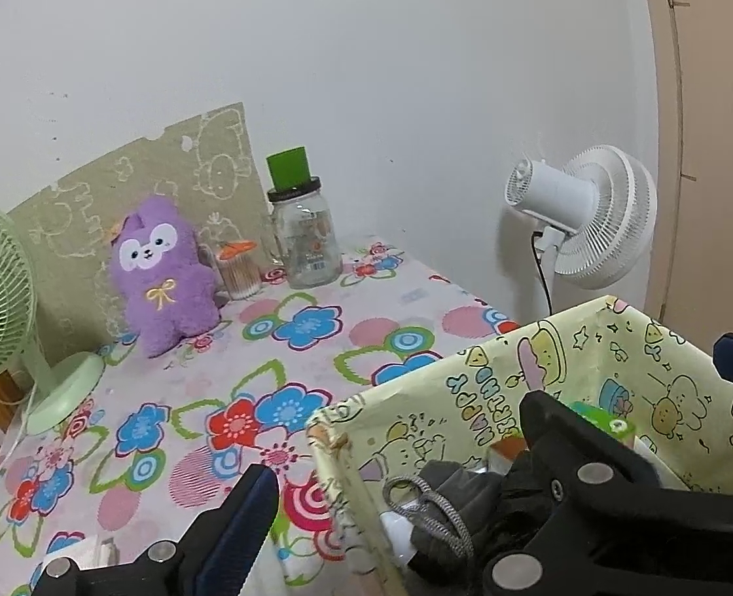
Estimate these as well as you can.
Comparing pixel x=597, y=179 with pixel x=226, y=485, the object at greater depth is pixel x=597, y=179.
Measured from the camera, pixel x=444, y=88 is 66.8 centimetres away.
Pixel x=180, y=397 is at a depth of 39.5 centimetres.
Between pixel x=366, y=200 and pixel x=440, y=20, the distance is 38.0 centimetres.
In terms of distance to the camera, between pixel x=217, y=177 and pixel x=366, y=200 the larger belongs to pixel x=366, y=200.
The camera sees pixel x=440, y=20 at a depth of 61.0 centimetres.
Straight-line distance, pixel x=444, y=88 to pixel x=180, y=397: 65.4 centimetres.
